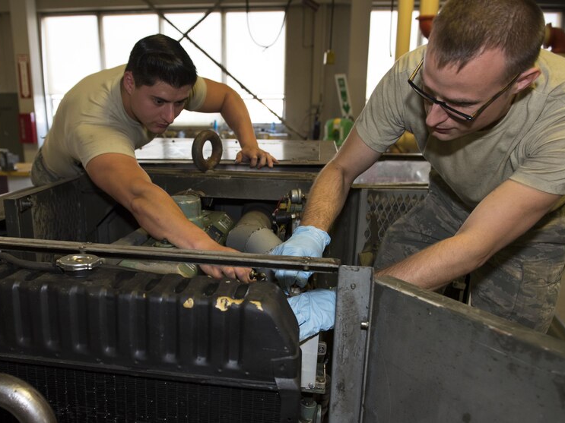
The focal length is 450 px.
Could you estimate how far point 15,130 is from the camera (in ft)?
18.6

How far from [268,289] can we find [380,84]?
0.75 m

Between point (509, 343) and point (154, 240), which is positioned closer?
point (509, 343)

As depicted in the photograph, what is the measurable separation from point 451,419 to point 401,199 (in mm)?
985

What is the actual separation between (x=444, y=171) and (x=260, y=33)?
4967mm

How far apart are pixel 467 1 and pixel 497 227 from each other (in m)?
0.43

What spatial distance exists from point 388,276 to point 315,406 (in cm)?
31

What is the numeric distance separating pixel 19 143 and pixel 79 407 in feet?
19.4

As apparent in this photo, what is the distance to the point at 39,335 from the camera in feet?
2.24

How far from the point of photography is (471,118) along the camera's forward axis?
2.83 feet

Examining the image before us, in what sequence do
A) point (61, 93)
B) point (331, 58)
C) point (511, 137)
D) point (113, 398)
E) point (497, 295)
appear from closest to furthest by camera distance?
point (113, 398)
point (511, 137)
point (497, 295)
point (331, 58)
point (61, 93)

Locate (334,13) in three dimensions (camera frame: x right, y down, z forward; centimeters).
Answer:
(62, -233, 523)

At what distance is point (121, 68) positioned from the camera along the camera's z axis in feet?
4.75

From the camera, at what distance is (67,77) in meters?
6.13

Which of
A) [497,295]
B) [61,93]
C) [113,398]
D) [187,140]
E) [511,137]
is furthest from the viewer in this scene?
[61,93]

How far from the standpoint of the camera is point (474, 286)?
1.32 metres

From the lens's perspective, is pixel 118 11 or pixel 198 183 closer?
pixel 198 183

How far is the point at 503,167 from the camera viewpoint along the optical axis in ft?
3.40

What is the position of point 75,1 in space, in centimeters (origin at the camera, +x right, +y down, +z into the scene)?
(-258, -263, 559)

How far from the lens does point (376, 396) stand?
25.8 inches

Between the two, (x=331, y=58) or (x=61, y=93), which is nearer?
(x=331, y=58)

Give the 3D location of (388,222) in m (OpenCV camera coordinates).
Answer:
(0.36, 0.04, 1.50)

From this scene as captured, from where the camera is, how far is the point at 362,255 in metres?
1.48
